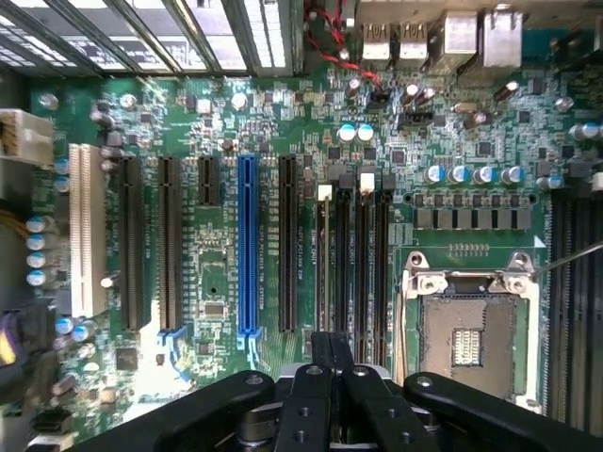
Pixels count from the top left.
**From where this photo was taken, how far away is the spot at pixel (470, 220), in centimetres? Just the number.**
19.0

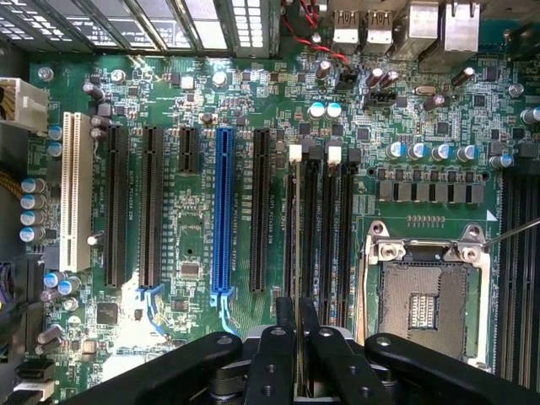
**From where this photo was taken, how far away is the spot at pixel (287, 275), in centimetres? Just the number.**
19.0

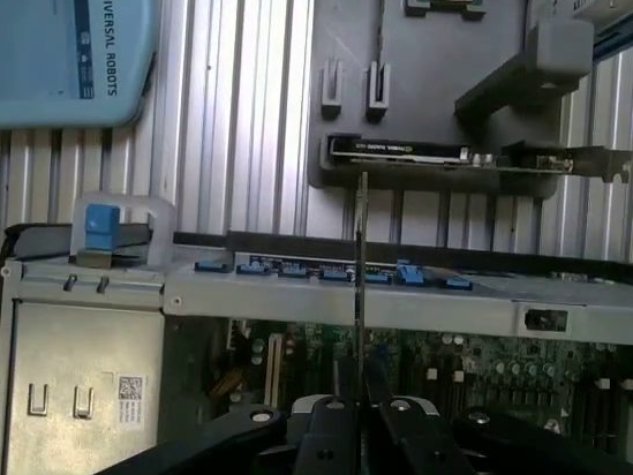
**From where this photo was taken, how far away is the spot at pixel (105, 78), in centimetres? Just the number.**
33.0

